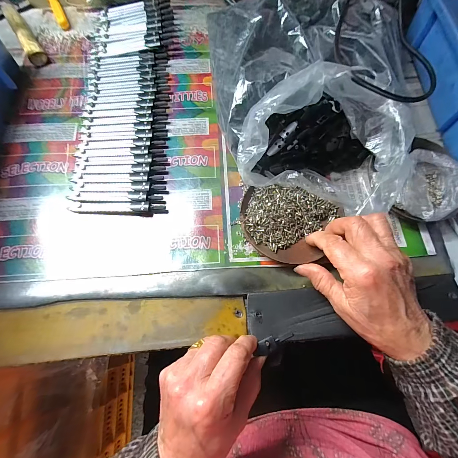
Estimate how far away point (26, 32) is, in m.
0.36
